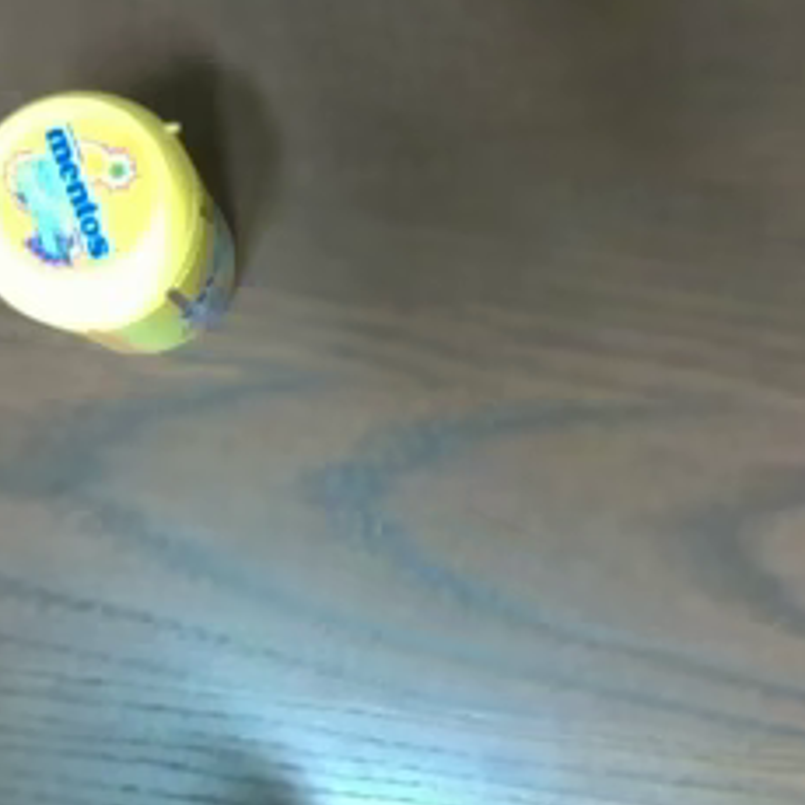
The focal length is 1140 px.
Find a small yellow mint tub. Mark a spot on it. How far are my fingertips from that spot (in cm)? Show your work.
Where the fingertips would meet: at (323, 761), depth ~ 9.5 cm
Small yellow mint tub: at (89, 222), depth ~ 26.2 cm
Forward = object depth - fingertip depth = 26.2 - 9.5 = 16.7 cm
Right of the fingertips ~ -5.5 cm
Down from the fingertips ~ -6.5 cm
Total distance = sqrt(forward**2 + right**2 + down**2) = sqrt(16.7**2 + (-5.5)**2 + (-6.5)**2) = 18.7 cm
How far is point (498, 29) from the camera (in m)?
0.358
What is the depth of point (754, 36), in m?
0.354
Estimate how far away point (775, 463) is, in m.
0.341
